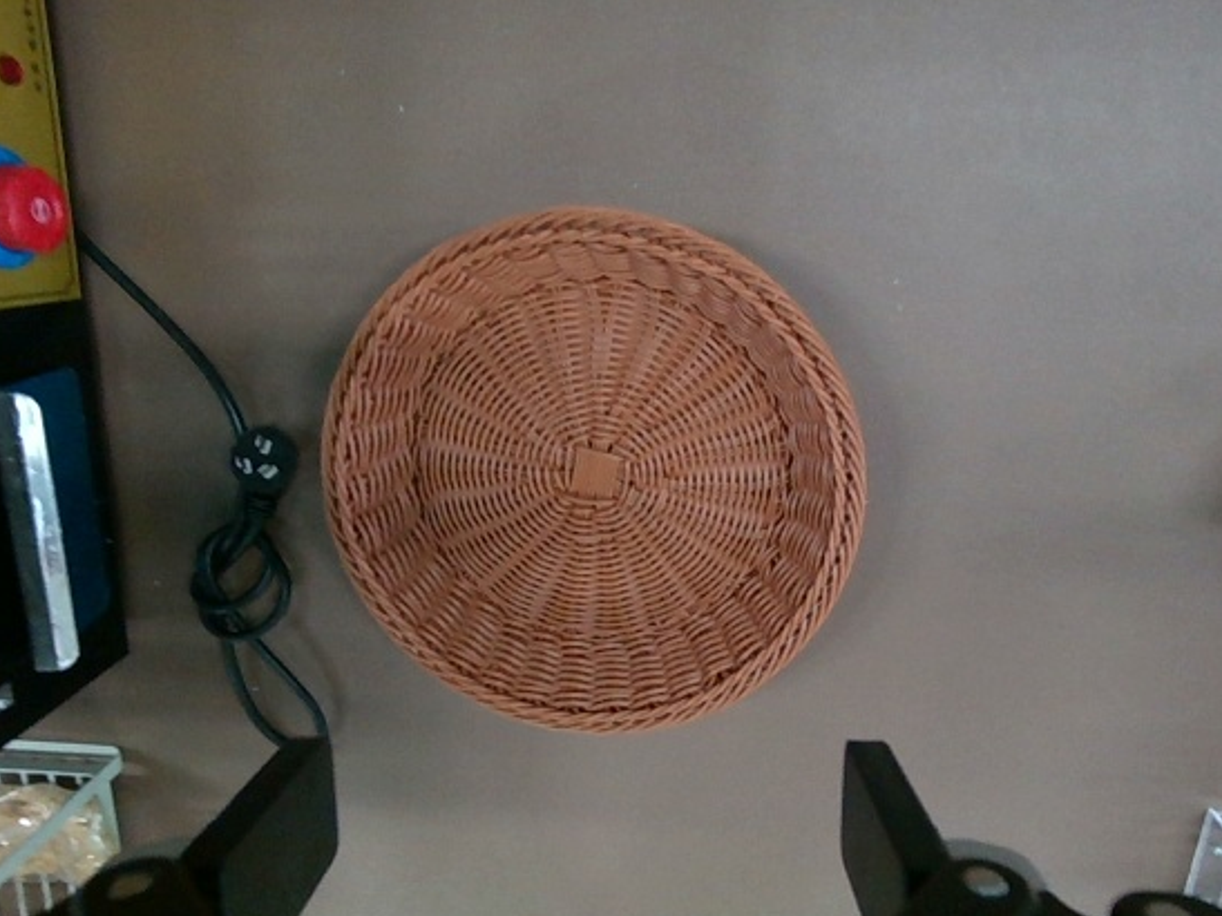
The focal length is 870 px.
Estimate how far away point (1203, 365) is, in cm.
48.0
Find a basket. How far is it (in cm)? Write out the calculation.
Pixel: (593, 441)
Edges: (352, 349), (839, 593)
Apparent size = √((839 − 352)² + (593 − 349)²) = 545 px
Actual size ≈ 28.8 cm
Depth = focal length × actual size / apparent size = 870 × 28.8 / 545 = 46.0 cm
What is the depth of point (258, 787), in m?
0.129
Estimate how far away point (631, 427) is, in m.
0.494
